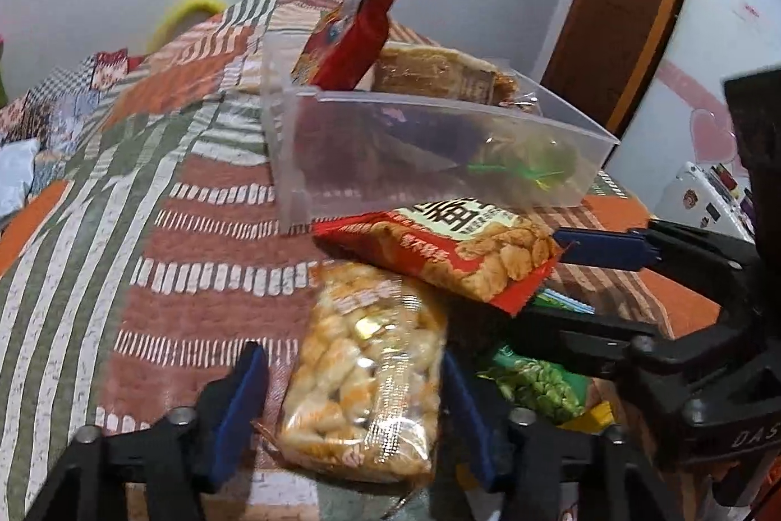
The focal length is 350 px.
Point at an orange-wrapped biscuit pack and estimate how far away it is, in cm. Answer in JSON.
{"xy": [360, 406], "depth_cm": 9.1}
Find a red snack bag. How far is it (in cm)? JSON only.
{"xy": [482, 251], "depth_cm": 11.0}
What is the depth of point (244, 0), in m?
0.52
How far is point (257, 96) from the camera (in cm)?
28.3
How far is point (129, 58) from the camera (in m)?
0.66
